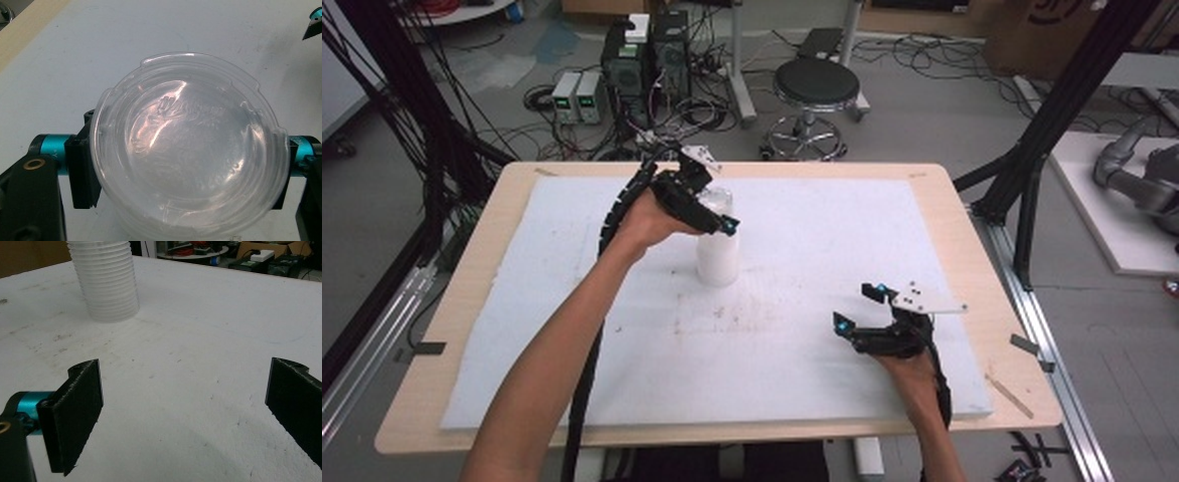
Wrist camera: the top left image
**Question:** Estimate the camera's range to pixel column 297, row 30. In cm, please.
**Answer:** 33.9 cm

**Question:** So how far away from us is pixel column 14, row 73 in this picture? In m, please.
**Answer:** 0.268 m

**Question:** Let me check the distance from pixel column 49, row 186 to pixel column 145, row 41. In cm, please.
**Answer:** 28.0 cm

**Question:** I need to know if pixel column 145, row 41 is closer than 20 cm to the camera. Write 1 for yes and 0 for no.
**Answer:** 0

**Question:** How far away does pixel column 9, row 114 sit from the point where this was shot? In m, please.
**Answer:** 0.245 m

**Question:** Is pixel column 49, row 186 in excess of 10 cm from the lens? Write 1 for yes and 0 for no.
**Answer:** 0

